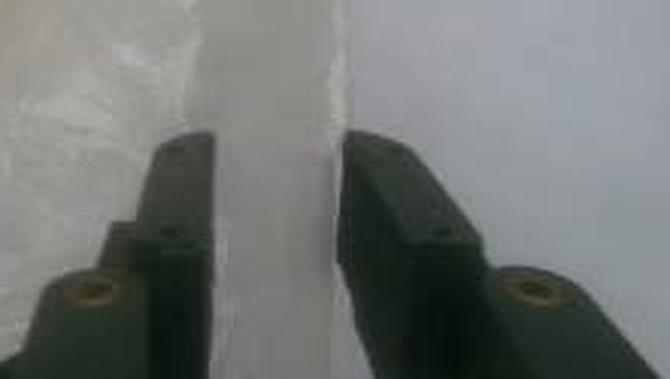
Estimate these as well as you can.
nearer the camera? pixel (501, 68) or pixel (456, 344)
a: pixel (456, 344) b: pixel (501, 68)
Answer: a
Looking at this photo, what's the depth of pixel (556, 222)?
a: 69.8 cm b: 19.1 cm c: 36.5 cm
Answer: b
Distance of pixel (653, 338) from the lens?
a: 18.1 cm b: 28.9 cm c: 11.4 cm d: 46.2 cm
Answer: a
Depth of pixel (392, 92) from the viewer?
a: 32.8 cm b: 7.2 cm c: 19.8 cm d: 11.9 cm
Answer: c
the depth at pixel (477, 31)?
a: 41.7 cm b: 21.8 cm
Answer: b
